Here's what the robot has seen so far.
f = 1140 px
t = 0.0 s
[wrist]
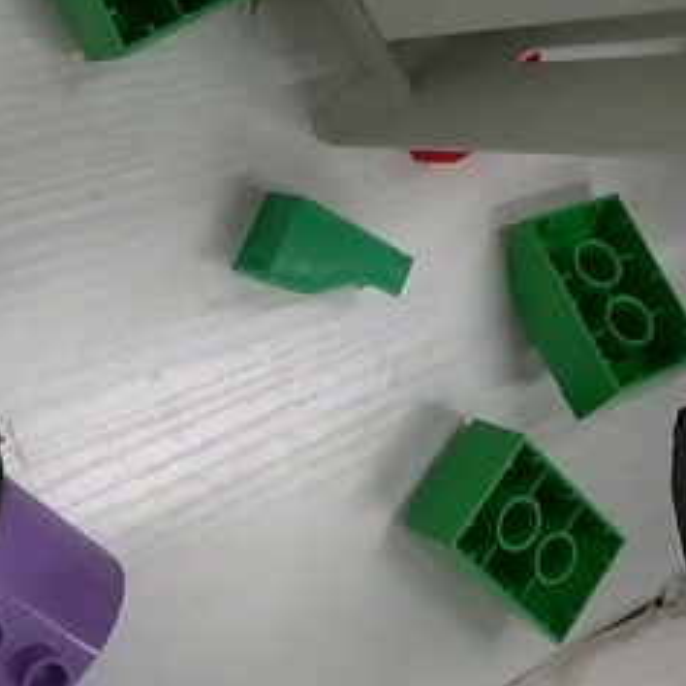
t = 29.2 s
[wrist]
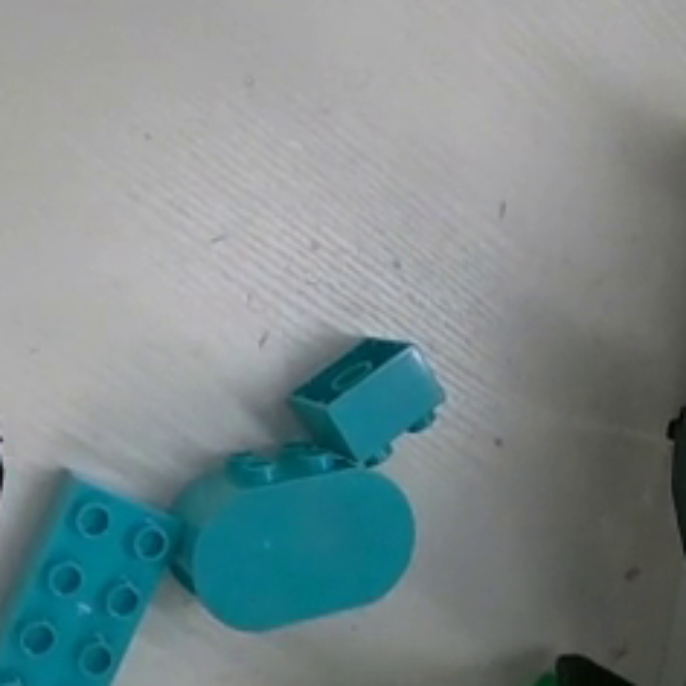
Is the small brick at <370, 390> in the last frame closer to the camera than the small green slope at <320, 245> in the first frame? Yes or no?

no

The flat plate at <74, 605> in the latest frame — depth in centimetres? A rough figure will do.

29 cm

